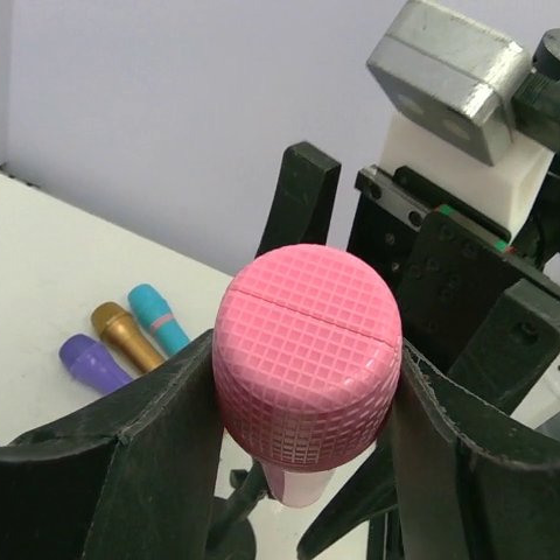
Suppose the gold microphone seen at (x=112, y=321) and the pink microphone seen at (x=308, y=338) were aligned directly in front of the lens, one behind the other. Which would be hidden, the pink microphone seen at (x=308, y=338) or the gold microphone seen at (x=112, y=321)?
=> The gold microphone.
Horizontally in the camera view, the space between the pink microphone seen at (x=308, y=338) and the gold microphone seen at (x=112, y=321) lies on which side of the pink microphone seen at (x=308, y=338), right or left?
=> Left.
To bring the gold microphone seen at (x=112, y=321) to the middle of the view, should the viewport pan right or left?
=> Left.
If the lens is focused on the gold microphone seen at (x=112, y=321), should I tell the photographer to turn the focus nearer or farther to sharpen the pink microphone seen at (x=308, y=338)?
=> Nearer.
